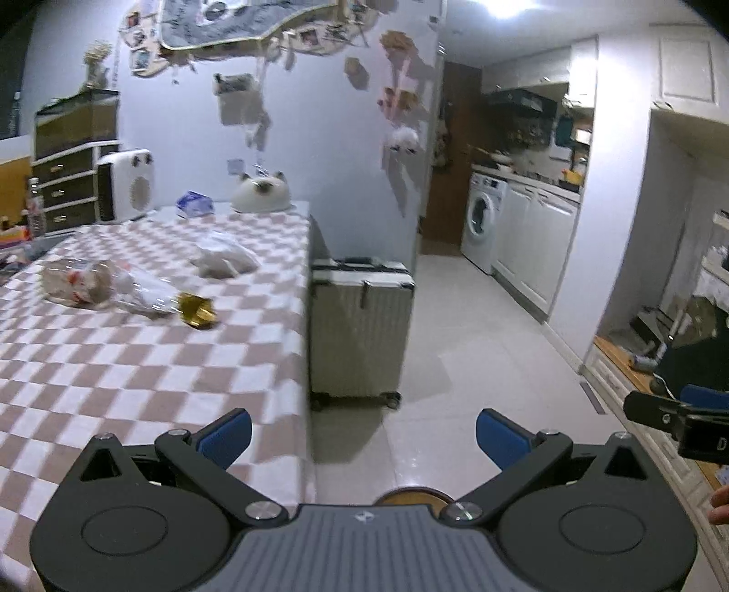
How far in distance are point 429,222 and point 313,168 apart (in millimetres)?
2460

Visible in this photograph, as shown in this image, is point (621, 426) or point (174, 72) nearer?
point (174, 72)

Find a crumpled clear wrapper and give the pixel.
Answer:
[223,259]

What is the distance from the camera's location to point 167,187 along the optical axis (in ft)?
3.37

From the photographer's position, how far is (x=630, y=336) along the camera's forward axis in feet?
4.82

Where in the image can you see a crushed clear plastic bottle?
[105,284]

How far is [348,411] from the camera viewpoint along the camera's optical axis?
1.34 meters

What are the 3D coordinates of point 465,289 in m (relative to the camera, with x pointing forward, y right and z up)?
(2.512, 0.774, 0.336)

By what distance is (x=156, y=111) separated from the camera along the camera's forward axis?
2.835ft

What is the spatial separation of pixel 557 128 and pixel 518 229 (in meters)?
1.12

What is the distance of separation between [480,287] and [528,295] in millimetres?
445

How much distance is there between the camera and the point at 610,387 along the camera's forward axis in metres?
1.40

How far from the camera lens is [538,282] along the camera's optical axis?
2.09m

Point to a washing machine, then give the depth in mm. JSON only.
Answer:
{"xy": [482, 223], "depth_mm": 2776}

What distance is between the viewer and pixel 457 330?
1970 mm

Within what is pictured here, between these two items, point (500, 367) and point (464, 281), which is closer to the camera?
point (500, 367)

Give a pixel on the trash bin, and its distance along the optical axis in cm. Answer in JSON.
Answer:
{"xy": [410, 495], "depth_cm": 77.0}

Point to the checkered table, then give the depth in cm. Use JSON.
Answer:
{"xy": [114, 364], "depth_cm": 30.4}

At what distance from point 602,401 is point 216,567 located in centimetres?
191.8

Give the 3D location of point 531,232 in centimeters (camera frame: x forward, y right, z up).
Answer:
(213.0, 118.5, 71.8)

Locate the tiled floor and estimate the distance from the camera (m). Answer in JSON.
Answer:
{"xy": [479, 345], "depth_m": 1.842}

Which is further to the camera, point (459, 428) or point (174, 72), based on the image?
point (459, 428)

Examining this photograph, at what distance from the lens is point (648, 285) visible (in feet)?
4.52
